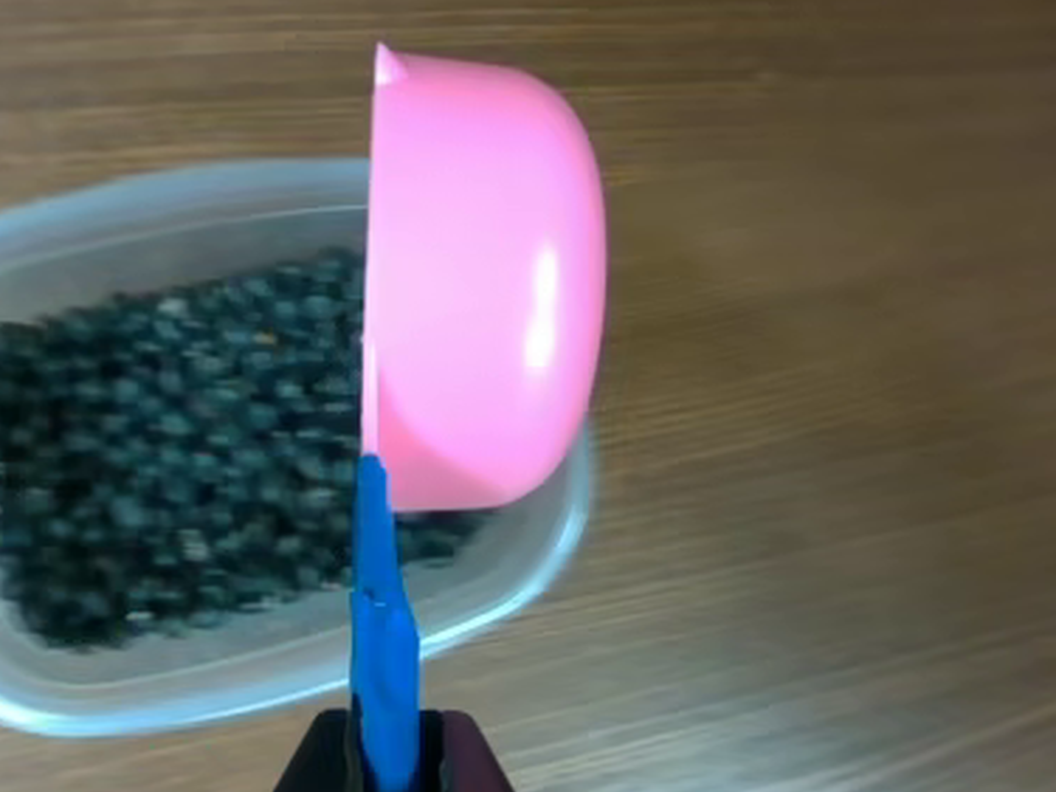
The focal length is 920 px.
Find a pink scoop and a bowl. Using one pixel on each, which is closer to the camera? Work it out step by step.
Pink scoop: at (485, 277), depth ≈ 11.8 cm
Bowl: at (178, 226), depth ≈ 21.2 cm
Compare the depths: 11.8 < 21.2
Closer: pink scoop
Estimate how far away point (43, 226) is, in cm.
19.7
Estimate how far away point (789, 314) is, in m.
0.334
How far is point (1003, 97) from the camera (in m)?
0.371
